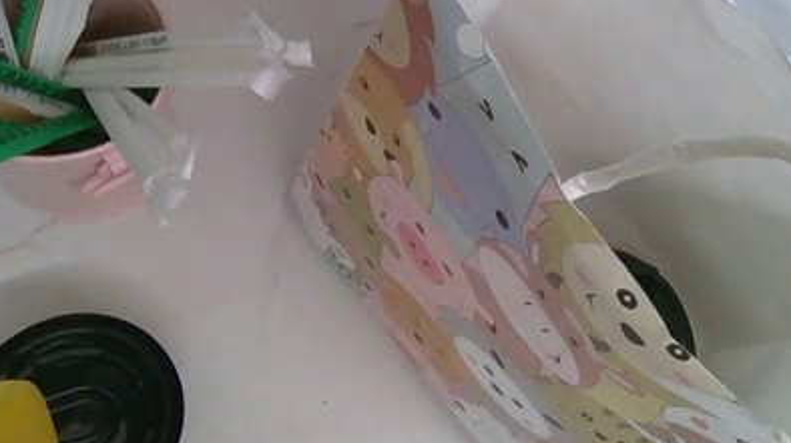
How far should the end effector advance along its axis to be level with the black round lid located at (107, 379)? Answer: 0.205 meters
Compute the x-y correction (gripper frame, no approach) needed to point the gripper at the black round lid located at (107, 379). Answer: left by 0.153 meters / down by 0.190 meters
